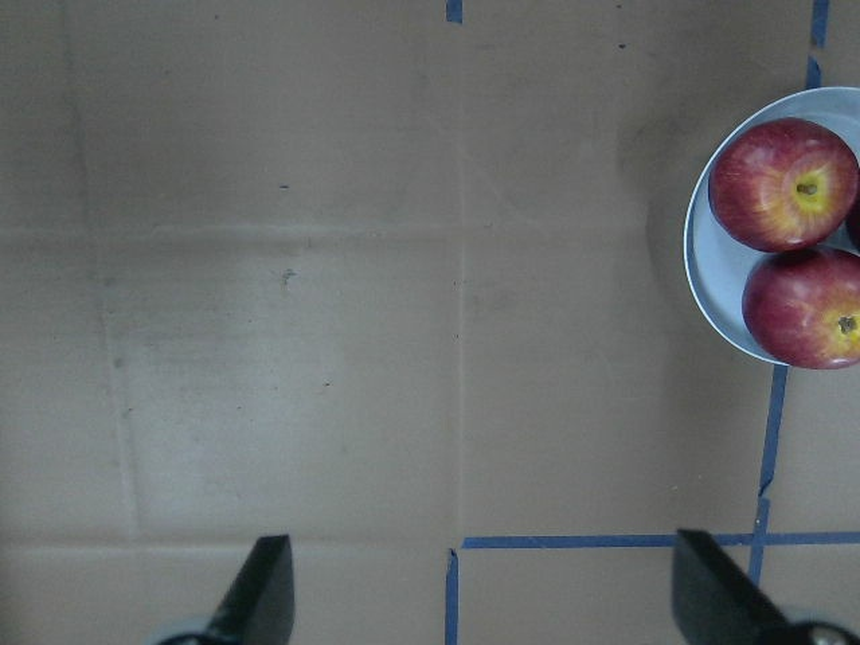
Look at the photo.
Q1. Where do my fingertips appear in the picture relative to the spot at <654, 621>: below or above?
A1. above

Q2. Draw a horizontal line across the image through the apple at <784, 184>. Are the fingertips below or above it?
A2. below

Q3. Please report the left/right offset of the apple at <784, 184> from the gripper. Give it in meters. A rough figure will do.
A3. 0.19 right

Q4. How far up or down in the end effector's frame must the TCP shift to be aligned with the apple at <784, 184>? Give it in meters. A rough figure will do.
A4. 0.12 up

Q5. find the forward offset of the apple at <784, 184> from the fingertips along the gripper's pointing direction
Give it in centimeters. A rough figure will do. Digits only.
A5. 21

